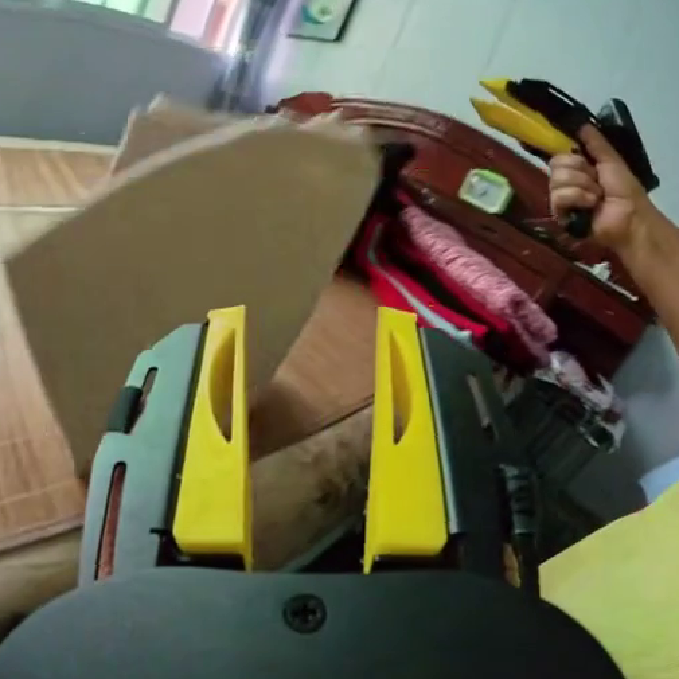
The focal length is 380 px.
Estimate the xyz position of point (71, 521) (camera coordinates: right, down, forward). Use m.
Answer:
(-0.338, 0.240, 0.381)

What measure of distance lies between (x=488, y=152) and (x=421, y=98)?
732 mm

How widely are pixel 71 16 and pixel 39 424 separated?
127.81 inches

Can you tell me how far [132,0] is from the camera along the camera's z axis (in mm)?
2088

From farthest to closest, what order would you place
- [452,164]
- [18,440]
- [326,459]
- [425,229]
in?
[452,164]
[425,229]
[326,459]
[18,440]

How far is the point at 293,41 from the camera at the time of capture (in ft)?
9.31

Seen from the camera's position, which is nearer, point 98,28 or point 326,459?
point 326,459

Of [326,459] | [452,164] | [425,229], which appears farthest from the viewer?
[452,164]

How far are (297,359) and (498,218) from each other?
1495 millimetres

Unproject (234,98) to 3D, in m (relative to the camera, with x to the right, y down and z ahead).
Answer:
(-0.953, -2.264, 3.050)

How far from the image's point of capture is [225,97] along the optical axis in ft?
9.82

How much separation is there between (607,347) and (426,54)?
2193 millimetres

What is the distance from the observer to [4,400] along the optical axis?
45.4 cm

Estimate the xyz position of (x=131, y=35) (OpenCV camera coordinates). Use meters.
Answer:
(-1.639, -2.459, 2.160)

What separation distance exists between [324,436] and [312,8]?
364.1 centimetres

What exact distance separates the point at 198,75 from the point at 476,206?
2.70 meters

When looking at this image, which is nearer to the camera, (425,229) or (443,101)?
(425,229)

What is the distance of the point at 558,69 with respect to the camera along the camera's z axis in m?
1.69

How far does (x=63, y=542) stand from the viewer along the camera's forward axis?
35.4 centimetres

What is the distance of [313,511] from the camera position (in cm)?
61.8

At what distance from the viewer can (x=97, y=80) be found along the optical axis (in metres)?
2.18

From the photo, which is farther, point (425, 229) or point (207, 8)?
point (207, 8)

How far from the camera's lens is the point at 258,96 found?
10.445 feet
